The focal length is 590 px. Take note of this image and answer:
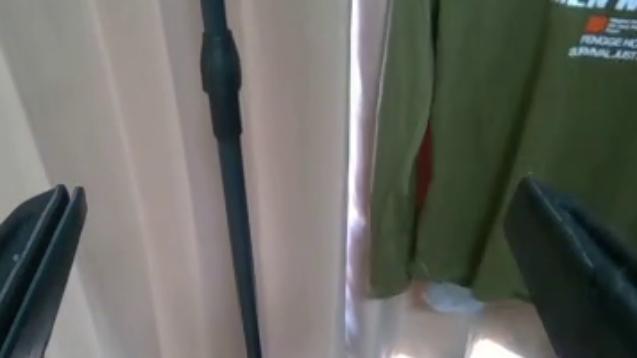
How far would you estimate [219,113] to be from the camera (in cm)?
50.7

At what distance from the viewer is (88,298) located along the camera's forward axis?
0.816 m

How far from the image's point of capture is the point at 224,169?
0.549 metres

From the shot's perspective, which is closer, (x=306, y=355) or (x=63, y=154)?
(x=63, y=154)

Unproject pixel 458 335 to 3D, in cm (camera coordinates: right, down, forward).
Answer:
(26.0, 29.6, 111.1)

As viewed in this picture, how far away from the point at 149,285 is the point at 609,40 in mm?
691

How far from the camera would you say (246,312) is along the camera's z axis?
67.1 cm

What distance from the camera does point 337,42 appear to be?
2.280 ft

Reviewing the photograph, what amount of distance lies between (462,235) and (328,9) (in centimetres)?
37.1

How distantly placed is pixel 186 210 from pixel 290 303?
0.968ft

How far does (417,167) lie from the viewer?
0.808 metres

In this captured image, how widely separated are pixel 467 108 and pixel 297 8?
0.239m

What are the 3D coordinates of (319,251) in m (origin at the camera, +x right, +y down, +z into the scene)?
(-0.002, 0.113, 0.900)

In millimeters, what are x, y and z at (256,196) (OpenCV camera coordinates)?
(-93, 26, 848)

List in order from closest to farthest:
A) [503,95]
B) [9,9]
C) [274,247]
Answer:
[9,9] < [503,95] < [274,247]

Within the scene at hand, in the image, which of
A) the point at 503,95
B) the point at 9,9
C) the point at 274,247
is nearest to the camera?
the point at 9,9

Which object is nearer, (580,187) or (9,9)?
(9,9)

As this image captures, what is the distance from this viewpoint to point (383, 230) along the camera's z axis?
864 millimetres

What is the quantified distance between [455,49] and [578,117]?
0.508 feet

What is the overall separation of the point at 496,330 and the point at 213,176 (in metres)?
0.681

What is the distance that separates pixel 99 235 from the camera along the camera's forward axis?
780 mm

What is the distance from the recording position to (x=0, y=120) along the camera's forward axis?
639 mm

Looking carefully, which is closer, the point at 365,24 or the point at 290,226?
the point at 365,24
